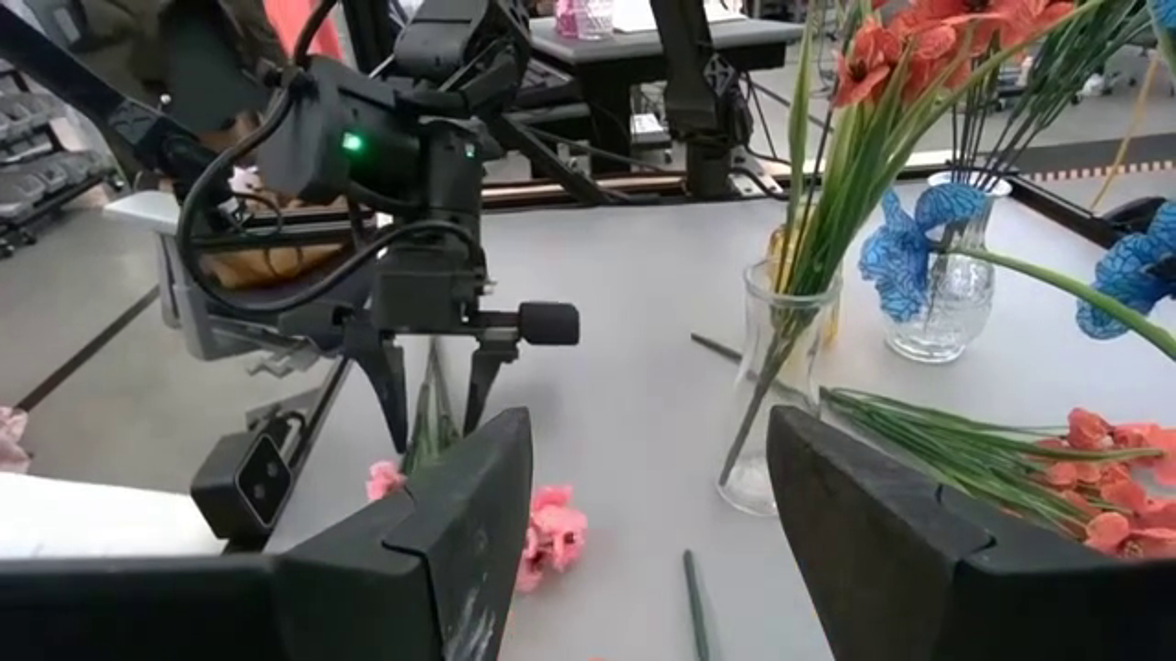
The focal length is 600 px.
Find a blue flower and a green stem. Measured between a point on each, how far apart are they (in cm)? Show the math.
Blue flower: at (895, 250), depth ~ 14.5 cm
Green stem: at (1129, 318), depth ~ 13.2 cm
Offset across the image ~ 4.9 cm
Depth offset = 14.5 - 13.2 = 1.3 cm
Total distance = sqrt(offset across the image**2 + depth offset**2) = sqrt(4.9**2 + 1.3**2) = 5.1 cm
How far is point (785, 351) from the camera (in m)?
0.296
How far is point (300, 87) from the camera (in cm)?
30.4
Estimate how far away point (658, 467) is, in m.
0.378
